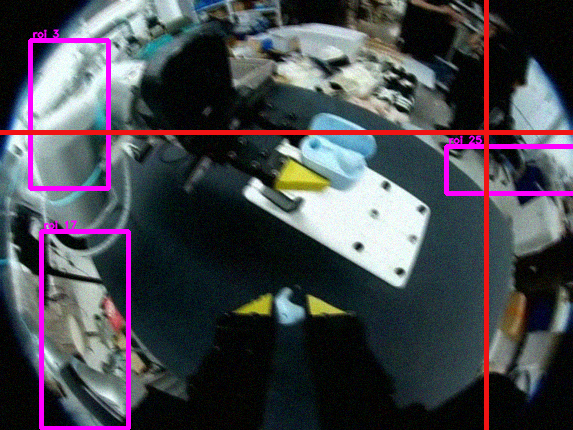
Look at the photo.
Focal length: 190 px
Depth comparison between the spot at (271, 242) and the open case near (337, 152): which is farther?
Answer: The spot at (271, 242).
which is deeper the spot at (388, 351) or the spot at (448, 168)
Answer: The spot at (448, 168).
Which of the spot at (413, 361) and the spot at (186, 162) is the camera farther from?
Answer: The spot at (186, 162).
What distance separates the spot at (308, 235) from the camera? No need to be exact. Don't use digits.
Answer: Eleven inches.
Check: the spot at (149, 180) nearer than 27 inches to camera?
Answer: Yes.
